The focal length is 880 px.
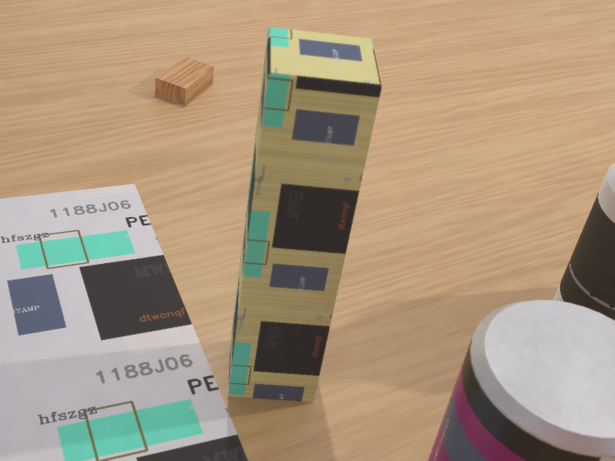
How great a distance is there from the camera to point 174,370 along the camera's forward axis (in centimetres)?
42.9

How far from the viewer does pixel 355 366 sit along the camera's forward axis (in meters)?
0.45

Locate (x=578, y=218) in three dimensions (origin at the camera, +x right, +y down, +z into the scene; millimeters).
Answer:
(180, -8, 584)

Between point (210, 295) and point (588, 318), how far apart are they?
0.21 meters

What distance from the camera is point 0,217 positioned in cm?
50.2

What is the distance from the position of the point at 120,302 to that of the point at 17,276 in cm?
5.8

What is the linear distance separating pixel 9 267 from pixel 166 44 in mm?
285

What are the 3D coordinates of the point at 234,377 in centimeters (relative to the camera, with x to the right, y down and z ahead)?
(-3.4, 6.9, 41.2)

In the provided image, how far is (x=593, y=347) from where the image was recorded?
321 millimetres

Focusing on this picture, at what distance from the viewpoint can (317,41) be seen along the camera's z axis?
0.34 meters

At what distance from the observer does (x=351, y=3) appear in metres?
0.81

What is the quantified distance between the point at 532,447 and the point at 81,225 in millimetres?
306

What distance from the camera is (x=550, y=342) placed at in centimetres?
32.0

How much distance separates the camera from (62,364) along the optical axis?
423 millimetres

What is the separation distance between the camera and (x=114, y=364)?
0.43 metres

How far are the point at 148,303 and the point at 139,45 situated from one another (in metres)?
0.29

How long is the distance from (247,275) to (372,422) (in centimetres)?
10.5

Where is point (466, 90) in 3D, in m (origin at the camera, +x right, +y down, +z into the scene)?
(0.127, -0.113, 0.706)
